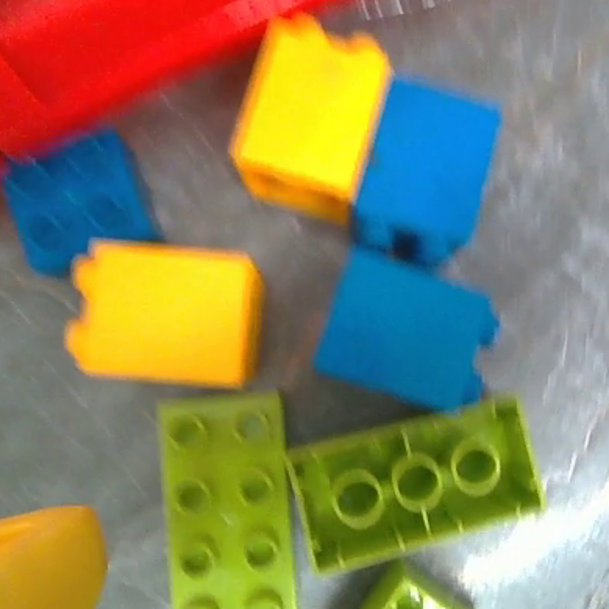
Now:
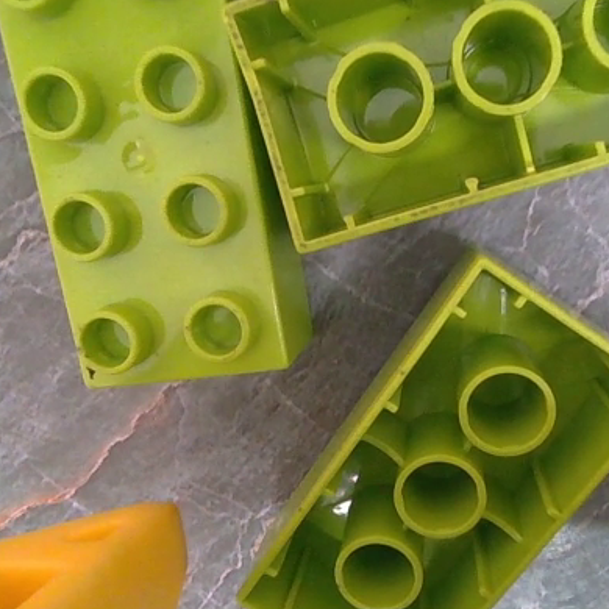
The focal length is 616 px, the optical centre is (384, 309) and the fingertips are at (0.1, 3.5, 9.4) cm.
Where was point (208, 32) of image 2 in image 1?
[275, 463]
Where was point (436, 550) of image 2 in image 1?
out of view
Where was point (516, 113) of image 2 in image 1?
[422, 513]
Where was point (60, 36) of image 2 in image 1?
[198, 462]
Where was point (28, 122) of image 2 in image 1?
[177, 507]
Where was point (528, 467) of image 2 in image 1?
out of view
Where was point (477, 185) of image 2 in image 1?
[403, 542]
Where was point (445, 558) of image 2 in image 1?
out of view
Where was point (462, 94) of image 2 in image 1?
[397, 499]
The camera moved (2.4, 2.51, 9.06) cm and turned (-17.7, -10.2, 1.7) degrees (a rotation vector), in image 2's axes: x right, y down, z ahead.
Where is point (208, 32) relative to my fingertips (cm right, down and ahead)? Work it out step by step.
Match in image 1: (275, 463)
Lens distortion: small
With the camera's turn undone = (275, 463) rotated by (17.7, 10.2, -1.7) degrees = (390, 270)
Shift in y = 270 - 32 = 238 px
Pixels from centre = 270 - 309 = -39 px
Depth = (focal length × move down - pixels from centre × move ahead) / shift = (616 × 2.51 - (-39) × 9.06) / 238 = (1546.16 - (-353.34)) / 238 = 1899.5 / 238 = 8.0 cm
Right of the camera = (x - centre x) × depth / focal length = (208 - 384) × 8.0 / 616 = -2.3 cm
Down from the camera = (y - centre y) × depth / focal length = (32 - 309) × 8.0 / 616 = -3.6 cm
Offset = (right, down, depth) - fingertips = (-2.3, -3.6, 8.0) - (0.1, 3.5, 9.4) = (-2.4, -7.1, -1.4) cm
If I closed now, would that point be between the fingertips? no
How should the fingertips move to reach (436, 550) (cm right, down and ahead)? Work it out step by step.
Match in image 1: out of view, so can't triangulate
Depth by eye ≈ 10.5 cm
Right of the camera = (x - centre x) × depth / focal length = (436 - 384) × 10.5 / 616 = 0.9 cm
Down from the camera = (y - centre y) × depth / focal length = (550 - 309) × 10.5 / 616 = 4.1 cm
Offset = (right, down, depth) - fingertips = (0.9, 4.1, 10.5) - (0.1, 3.5, 9.4) = (0.8, 0.6, 1.1) cm
If I closed now, would that point be between the fingertips? maybe
